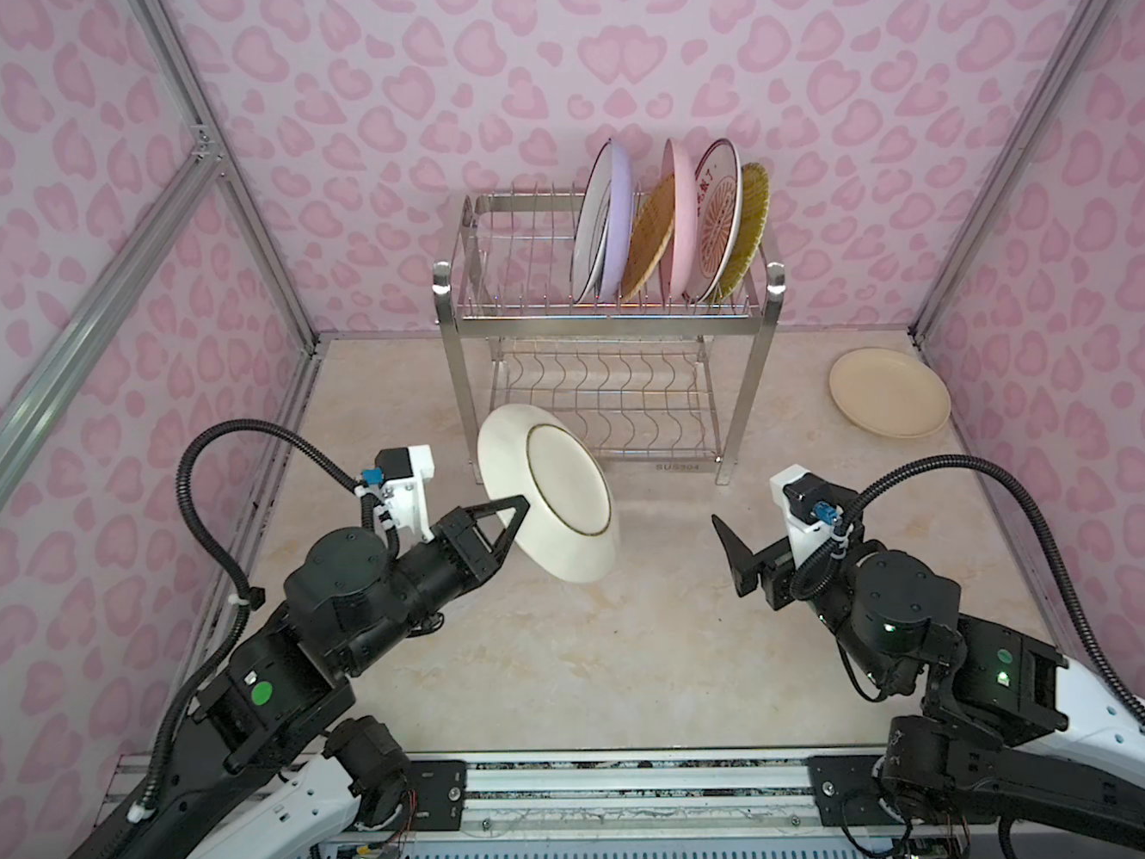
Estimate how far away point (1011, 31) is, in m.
0.86
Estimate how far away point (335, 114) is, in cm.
93.7
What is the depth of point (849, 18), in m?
0.85
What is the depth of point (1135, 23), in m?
0.79
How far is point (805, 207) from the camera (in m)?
1.07
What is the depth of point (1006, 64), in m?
0.89
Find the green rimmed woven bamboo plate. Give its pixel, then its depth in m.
(749, 244), 0.726 m
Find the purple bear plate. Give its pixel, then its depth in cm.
(621, 196), 69.8 cm
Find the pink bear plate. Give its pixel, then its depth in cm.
(674, 284), 74.4 cm
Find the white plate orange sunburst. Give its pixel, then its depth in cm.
(717, 184), 82.3 cm
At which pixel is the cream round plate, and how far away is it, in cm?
(891, 394), 116.5 cm
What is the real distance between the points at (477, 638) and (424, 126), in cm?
73.7
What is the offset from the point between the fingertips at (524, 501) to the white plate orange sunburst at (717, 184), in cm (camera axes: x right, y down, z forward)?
22.9, -37.1, 19.0
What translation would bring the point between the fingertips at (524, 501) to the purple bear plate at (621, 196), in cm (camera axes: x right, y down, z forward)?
10.0, -31.9, 6.6
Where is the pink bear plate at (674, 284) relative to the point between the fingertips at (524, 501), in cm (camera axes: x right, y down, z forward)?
16.3, -23.1, 11.1
